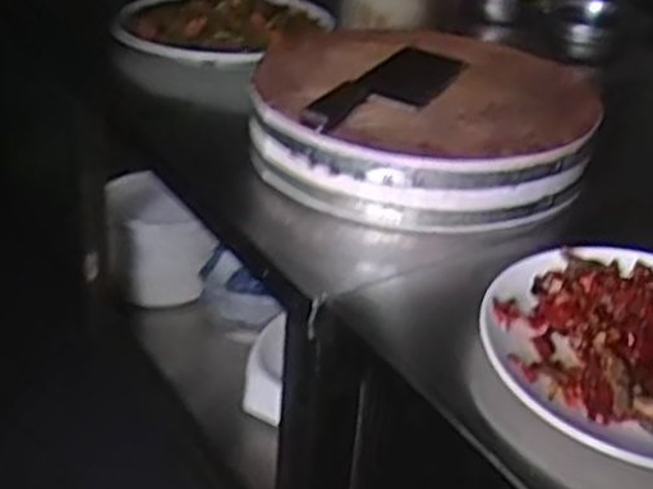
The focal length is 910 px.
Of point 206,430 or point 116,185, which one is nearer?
point 206,430

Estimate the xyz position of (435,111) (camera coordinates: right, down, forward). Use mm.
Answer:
(126, -154, 1056)

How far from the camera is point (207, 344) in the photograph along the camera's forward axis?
6.661ft

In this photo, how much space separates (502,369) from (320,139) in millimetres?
359

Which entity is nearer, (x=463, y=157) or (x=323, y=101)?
(x=463, y=157)

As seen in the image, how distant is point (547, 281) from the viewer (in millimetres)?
895

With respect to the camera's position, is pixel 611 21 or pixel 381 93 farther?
pixel 611 21

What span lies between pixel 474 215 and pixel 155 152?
16.45 inches

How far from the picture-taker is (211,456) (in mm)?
1584

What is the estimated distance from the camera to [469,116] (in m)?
1.06

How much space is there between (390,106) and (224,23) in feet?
1.64

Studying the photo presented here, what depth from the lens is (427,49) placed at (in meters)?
1.26

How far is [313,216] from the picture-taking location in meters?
1.06

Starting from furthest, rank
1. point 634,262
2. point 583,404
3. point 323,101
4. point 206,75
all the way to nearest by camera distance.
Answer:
point 206,75 > point 323,101 > point 634,262 > point 583,404

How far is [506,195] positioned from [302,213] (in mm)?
236

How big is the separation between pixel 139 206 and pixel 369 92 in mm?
842

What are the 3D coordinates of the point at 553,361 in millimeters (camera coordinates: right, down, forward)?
(203, 105, 808)

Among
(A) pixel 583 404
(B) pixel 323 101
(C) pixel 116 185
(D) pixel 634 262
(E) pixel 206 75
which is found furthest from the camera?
(C) pixel 116 185

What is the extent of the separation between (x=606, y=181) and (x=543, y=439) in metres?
0.61

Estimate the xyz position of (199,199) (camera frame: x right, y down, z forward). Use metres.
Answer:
(-0.152, -0.054, 1.101)

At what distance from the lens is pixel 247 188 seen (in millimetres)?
1095

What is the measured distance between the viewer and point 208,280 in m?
1.90

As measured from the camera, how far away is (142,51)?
136.7cm
